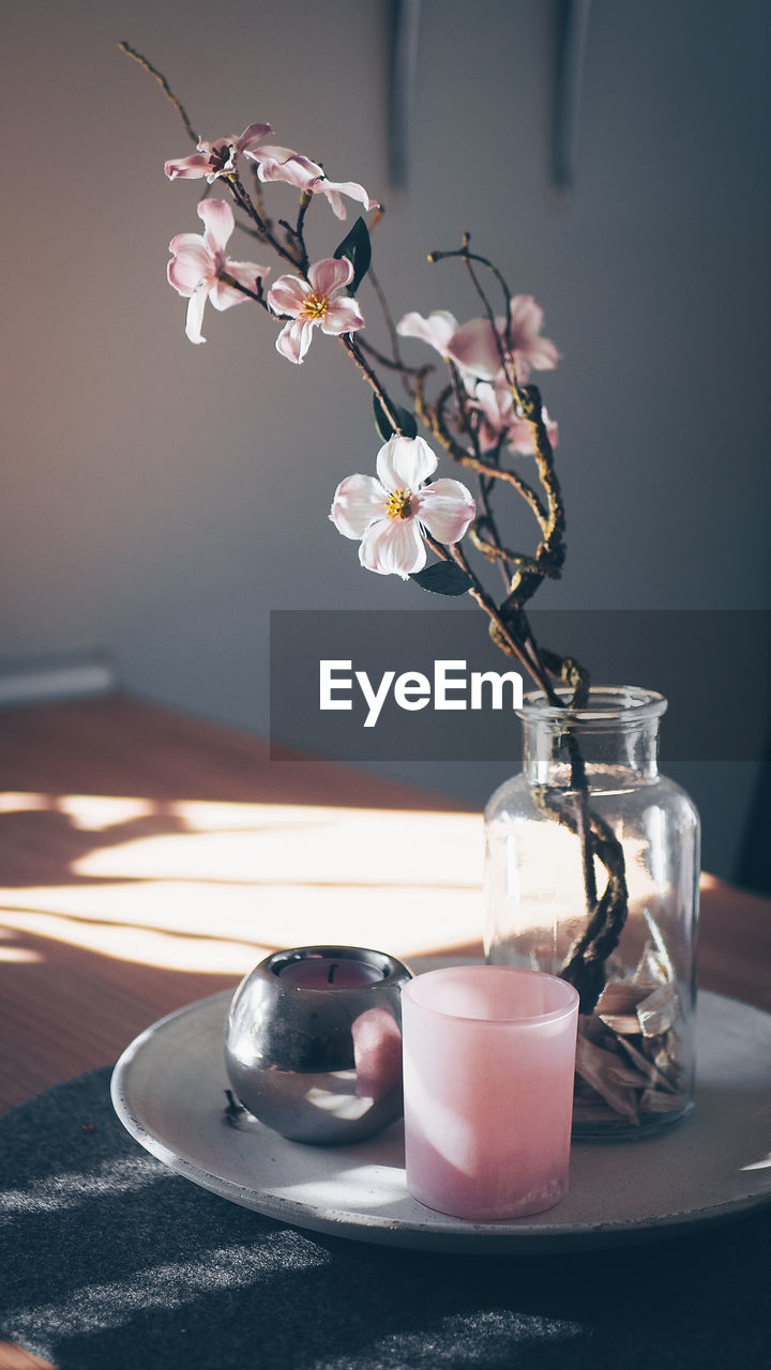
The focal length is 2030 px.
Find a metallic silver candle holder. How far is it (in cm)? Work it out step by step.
Pixel: (318, 1043)
Endpoints: (311, 1141), (328, 947)
Size in pixels = sqrt((328 - 311)^2 + (1141 - 947)^2) = 195 px
True size: about 7.7 cm
Depth = focal length * true size / size in pixels = 2030 * 7.7 / 195 = 80.2 cm
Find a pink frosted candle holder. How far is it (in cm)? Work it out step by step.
Pixel: (487, 1090)
Endpoints: (487, 1221), (490, 967)
Size in pixels = sqrt((490 - 487)^2 + (1221 - 967)^2) = 254 px
True size: about 9.4 cm
Depth = focal length * true size / size in pixels = 2030 * 9.4 / 254 = 75.1 cm
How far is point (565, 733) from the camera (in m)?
0.825
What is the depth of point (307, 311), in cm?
77.8
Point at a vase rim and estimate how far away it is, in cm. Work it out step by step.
Pixel: (596, 705)
Endpoints: (517, 709), (665, 703)
Size in pixels = sqrt((665 - 517)^2 + (709 - 703)^2) = 148 px
True size: about 6.1 cm
Depth = focal length * true size / size in pixels = 2030 * 6.1 / 148 = 83.7 cm
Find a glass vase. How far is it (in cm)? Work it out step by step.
Pixel: (601, 900)
Endpoints: (569, 690), (638, 1135)
Size in pixels = sqrt((638 - 569)^2 + (1135 - 690)^2) = 450 px
True size: about 18.5 cm
Depth = focal length * true size / size in pixels = 2030 * 18.5 / 450 = 83.5 cm
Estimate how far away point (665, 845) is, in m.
0.843
